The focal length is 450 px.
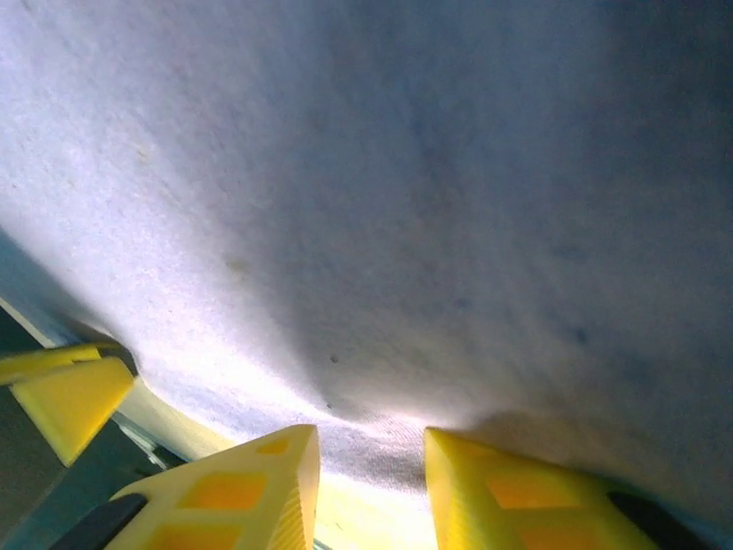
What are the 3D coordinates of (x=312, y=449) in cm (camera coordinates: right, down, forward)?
(-1.1, 3.2, 8.5)

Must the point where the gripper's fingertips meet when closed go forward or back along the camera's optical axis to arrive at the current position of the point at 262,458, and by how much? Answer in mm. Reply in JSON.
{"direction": "back", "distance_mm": 18}

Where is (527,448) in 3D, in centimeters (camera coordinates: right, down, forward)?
(2.7, 2.9, 7.6)

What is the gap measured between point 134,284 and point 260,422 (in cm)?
6.7

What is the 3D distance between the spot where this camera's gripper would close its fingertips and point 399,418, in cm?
0.8

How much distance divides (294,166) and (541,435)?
0.187 feet

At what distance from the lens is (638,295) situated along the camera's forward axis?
4.6 cm

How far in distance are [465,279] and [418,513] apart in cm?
10.0

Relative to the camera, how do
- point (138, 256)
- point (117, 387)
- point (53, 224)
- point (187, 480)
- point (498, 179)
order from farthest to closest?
1. point (117, 387)
2. point (53, 224)
3. point (138, 256)
4. point (187, 480)
5. point (498, 179)

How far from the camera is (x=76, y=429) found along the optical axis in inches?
6.46

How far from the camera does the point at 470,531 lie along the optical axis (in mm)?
61

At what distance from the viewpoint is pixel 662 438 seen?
2.26 inches

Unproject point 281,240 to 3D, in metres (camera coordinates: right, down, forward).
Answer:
(-0.015, -0.007, 0.078)

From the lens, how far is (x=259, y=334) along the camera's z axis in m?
0.109

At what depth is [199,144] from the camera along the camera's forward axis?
0.241 ft

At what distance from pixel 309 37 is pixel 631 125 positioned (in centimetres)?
3.4

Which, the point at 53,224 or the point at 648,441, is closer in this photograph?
the point at 648,441

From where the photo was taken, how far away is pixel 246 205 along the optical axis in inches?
3.03

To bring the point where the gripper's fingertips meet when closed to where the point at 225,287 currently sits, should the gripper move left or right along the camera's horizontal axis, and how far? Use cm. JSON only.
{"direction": "left", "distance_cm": 3.4}

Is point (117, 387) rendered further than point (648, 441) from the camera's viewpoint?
Yes

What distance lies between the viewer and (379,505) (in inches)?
5.82

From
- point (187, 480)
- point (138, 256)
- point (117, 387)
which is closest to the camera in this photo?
point (187, 480)

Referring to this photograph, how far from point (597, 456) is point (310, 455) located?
4.8 cm

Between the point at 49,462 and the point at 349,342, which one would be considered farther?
the point at 49,462

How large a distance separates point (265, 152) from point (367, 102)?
0.070 ft

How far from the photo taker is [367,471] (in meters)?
0.132

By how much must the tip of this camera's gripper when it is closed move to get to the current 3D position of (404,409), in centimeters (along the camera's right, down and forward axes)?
(0.6, -0.8, 0.0)
